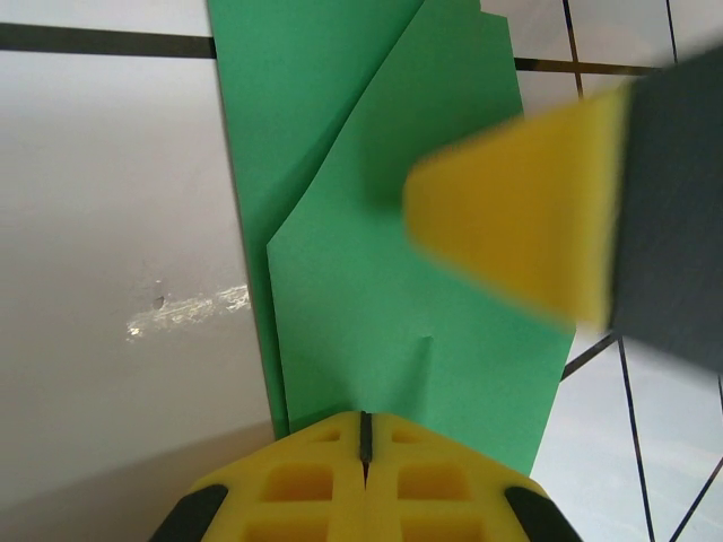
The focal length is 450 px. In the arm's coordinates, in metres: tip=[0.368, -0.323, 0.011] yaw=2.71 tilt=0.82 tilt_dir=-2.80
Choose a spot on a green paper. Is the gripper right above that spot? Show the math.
Green paper: at (385, 332)
Spot straight below the gripper: (356, 432)
Gap right in the image ≈ 0.008 m
Gap up in the image ≈ 0.021 m
Image right, in the arm's axes = (cos(yaw), sin(yaw)) = (cos(2.71), sin(2.71)) = (-0.908, 0.418)
Image up, in the arm's axes = (-sin(yaw), cos(yaw)) = (-0.418, -0.908)
Move = gap right * image right + gap up * image up = 0.008 * (-0.908, 0.418) + 0.021 * (-0.418, -0.908) = (-0.016, -0.016) m
Goal = tip + move = (0.368, -0.323) + (-0.016, -0.016) = (0.352, -0.339) m
Distance to move = sqrt((-0.016)^2 + (-0.016)^2) = 0.023 m
Lined up (within 0.02 m)? 0.023 >= 0.02, so no
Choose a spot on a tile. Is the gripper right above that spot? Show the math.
Tile: at (585, 468)
Spot straight below the gripper: (356, 432)
Gap right in the image ≈ 0.099 m
Gap up in the image ≈ -0.028 m
Image right, in the arm's axes = (cos(yaw), sin(yaw)) = (cos(2.71), sin(2.71)) = (-0.908, 0.418)
Image up, in the arm's axes = (-sin(yaw), cos(yaw)) = (-0.418, -0.908)
Move = gap right * image right + gap up * image up = 0.099 * (-0.908, 0.418) + (-0.028) * (-0.418, -0.908) = (-0.078, 0.067) m
Goal = tip + move = (0.368, -0.323) + (-0.078, 0.067) = (0.290, -0.256) m
Distance to move = sqrt((-0.078)^2 + 0.067^2) = 0.103 m
Lined up (within 0.02 m)? 0.103 >= 0.02, so no
